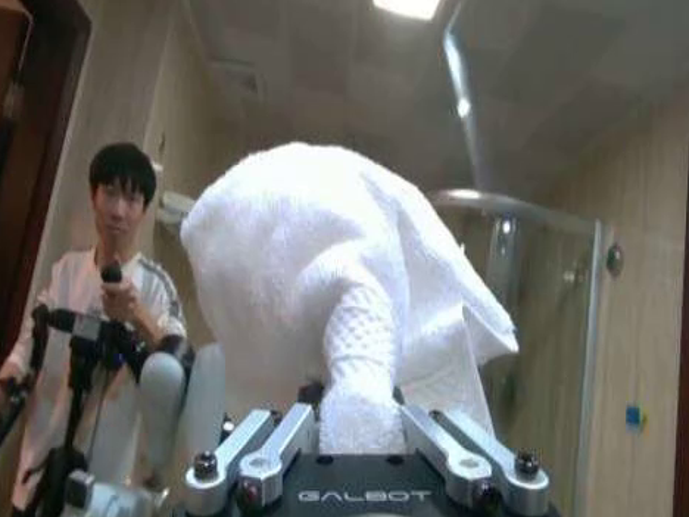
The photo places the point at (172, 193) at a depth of 2.0m.
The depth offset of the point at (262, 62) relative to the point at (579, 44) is 0.5m.
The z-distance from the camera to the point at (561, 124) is 2.1m.
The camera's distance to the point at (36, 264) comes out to 1.6m.
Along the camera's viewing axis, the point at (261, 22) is 2.0m out.
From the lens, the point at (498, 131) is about 2.3m away.
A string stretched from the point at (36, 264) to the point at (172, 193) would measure 0.6m.
